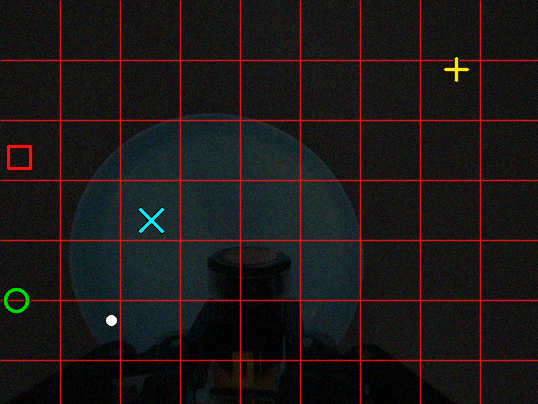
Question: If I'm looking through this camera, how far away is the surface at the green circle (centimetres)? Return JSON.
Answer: {"result_cm": 23.0}

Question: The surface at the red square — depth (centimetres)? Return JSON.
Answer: {"result_cm": 22.0}

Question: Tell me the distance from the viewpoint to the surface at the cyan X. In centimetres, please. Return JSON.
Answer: {"result_cm": 21.7}

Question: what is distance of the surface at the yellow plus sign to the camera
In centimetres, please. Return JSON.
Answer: {"result_cm": 20.7}

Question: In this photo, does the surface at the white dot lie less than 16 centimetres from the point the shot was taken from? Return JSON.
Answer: {"result": false}

